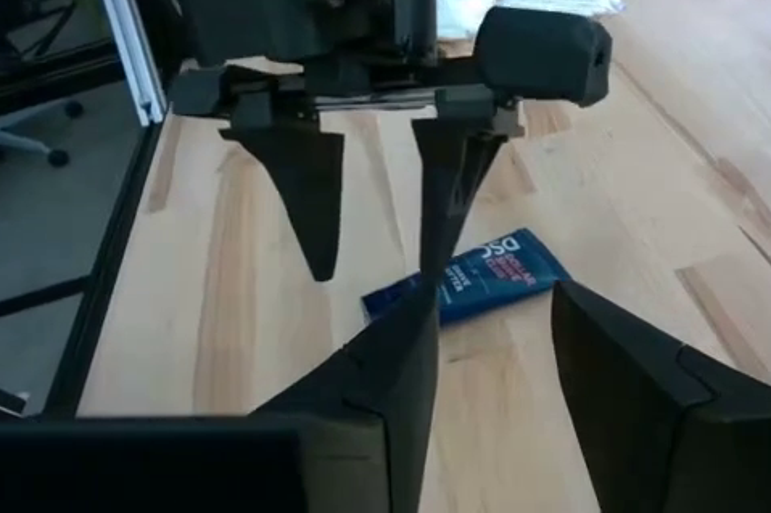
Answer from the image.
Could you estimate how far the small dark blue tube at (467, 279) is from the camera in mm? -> 262 mm.
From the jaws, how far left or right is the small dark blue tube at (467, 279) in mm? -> 5 mm to the left.
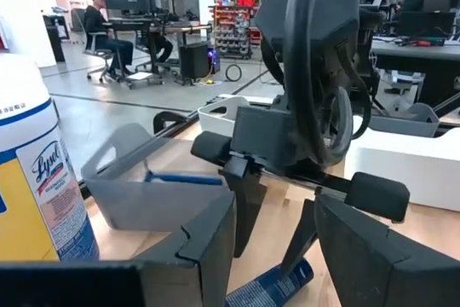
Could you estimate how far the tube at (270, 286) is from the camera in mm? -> 253 mm.
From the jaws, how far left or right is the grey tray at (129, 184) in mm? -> 149 mm to the left.
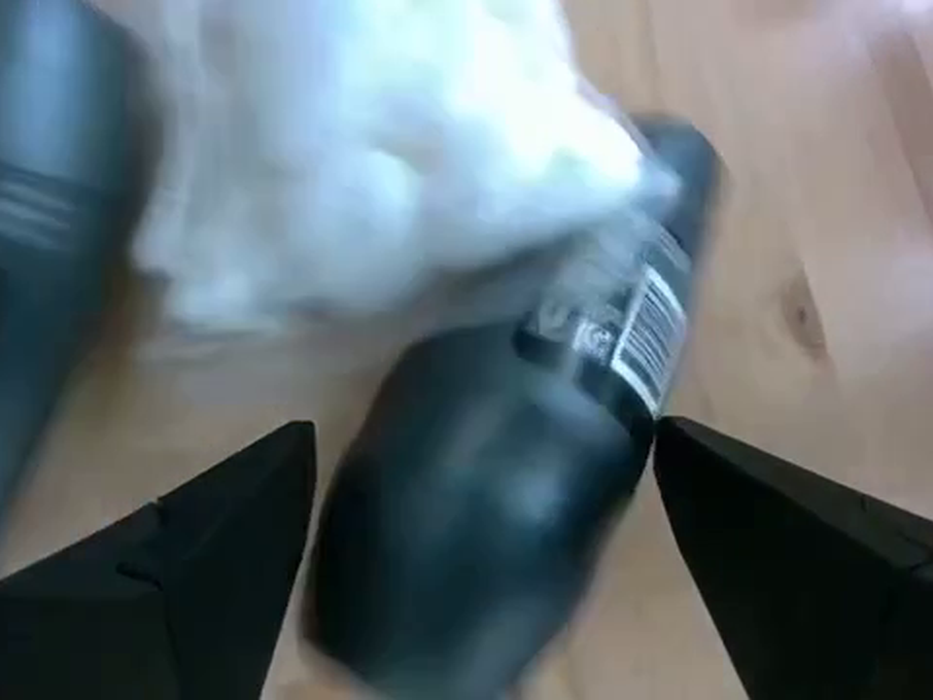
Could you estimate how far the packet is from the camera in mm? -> 102 mm.
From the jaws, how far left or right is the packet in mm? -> 19 mm to the left.
